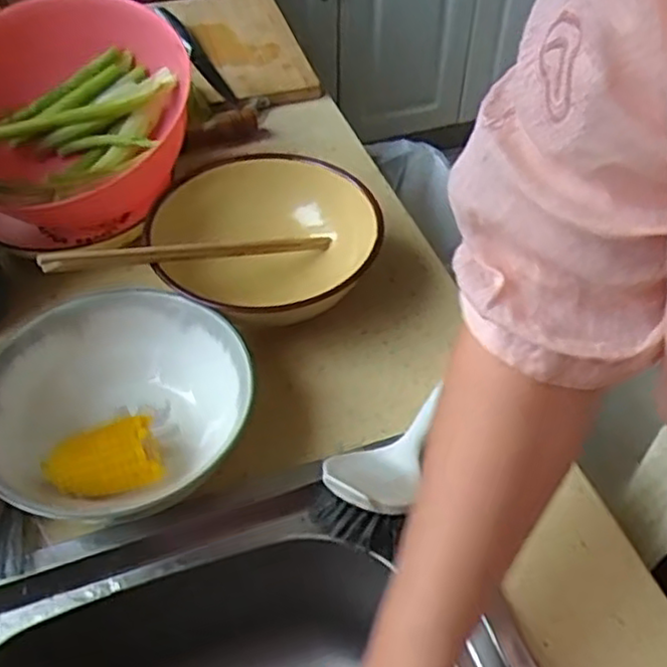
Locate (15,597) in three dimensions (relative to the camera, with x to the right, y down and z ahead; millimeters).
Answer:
(-191, 159, 434)

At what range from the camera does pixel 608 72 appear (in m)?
0.238

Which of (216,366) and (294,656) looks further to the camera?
(294,656)

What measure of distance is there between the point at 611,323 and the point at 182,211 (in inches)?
13.96

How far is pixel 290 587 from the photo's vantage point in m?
0.558

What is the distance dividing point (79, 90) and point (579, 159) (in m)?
0.464

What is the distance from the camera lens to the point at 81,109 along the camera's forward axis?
59.2cm

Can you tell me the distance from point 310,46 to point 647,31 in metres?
1.572

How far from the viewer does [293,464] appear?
496 millimetres

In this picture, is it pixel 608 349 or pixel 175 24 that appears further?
pixel 175 24

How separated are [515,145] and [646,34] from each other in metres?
0.080

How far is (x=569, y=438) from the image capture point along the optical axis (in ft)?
1.175

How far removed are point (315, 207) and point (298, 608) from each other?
31.3 centimetres

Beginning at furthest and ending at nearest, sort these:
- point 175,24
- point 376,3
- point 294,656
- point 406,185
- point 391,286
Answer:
point 376,3
point 406,185
point 175,24
point 391,286
point 294,656

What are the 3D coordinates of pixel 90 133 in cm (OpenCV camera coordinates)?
(-20.4, -16.8, 60.5)

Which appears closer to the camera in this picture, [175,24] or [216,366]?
[216,366]

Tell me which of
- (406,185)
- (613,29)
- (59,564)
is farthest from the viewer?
(406,185)

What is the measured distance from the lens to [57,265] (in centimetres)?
46.7

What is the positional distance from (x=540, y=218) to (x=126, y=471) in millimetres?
293

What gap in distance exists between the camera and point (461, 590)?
13.13 inches

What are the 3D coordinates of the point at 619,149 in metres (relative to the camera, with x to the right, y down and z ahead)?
(0.099, -0.064, 0.249)

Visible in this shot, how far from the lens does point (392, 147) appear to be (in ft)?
2.661

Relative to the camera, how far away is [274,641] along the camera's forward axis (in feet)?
1.822
